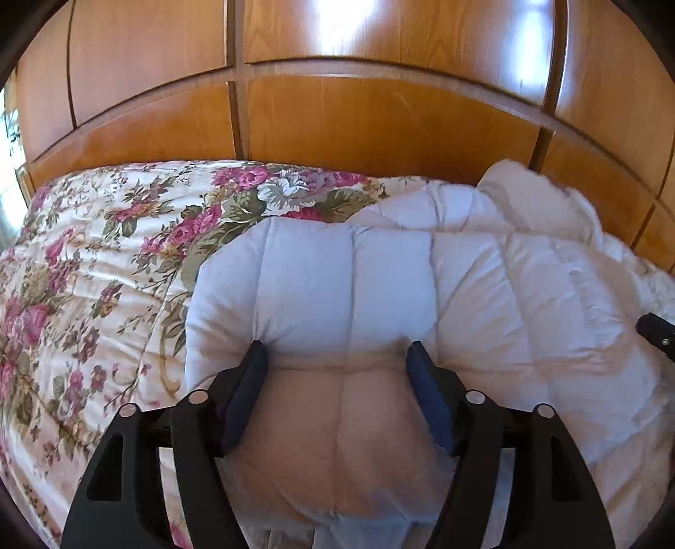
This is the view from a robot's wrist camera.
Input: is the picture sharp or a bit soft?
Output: a bit soft
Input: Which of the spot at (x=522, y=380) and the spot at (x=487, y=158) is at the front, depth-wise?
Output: The spot at (x=522, y=380).
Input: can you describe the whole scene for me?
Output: a puffy white quilted item lies on floral bedding in front of a curved, shiny wooden panel. black gripper fingers reach in from the bottom and right edges. some daylight shows at the far left.
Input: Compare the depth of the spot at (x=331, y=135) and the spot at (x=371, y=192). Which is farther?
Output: The spot at (x=331, y=135).
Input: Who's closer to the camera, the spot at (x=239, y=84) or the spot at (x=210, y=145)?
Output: The spot at (x=239, y=84).
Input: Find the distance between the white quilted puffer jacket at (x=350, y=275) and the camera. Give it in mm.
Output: 122 millimeters.
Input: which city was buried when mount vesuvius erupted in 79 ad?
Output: pompeii
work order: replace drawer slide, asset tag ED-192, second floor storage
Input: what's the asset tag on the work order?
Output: ED-192
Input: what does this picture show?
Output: black gripper fingers reaching toward a puffy white quilted item on a bed with flowery bedding.
